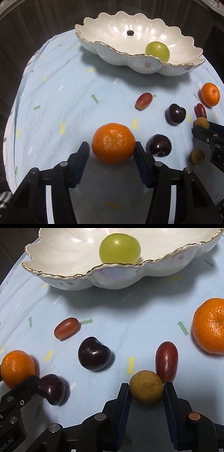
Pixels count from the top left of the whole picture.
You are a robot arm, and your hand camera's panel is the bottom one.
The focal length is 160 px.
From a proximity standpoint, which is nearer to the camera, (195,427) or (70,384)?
(195,427)

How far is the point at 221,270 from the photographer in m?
0.15

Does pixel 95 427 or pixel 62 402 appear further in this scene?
pixel 62 402

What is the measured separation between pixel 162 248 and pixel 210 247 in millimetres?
81

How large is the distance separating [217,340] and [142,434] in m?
0.10

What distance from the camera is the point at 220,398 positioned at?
0.327 feet

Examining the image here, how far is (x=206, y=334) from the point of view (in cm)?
10.2

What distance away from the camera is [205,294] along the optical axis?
0.14 metres

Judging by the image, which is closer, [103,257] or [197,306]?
[197,306]

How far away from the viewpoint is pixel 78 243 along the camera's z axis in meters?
0.24

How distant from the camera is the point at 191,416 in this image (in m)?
0.07

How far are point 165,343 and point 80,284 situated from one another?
0.318 ft

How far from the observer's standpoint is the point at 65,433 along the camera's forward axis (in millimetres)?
73

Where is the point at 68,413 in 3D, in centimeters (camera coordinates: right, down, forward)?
(-4.4, 6.8, 13.5)

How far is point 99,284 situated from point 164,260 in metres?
0.06

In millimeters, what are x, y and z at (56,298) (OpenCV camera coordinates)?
(-78, -57, 202)

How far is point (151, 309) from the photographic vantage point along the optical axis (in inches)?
6.07

